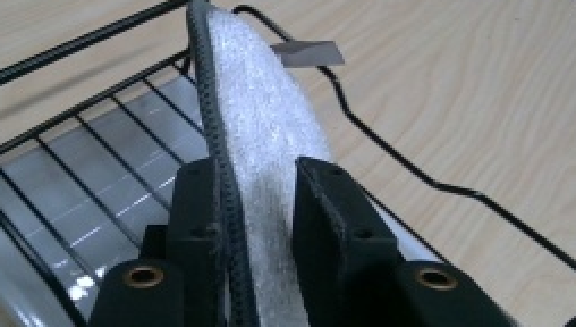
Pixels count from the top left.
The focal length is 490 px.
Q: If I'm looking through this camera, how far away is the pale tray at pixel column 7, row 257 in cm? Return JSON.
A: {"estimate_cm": 14.7}
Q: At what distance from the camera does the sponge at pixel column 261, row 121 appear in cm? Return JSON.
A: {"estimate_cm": 12.4}
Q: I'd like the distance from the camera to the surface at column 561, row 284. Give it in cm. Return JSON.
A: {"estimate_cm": 27.3}
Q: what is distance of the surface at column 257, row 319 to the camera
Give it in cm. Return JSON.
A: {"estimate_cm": 8.8}
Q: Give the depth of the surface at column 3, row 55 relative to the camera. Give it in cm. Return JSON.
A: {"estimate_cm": 22.1}
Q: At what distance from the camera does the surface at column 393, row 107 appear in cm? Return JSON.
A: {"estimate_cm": 30.9}
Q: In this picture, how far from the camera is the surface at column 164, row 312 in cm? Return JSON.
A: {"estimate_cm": 6.1}
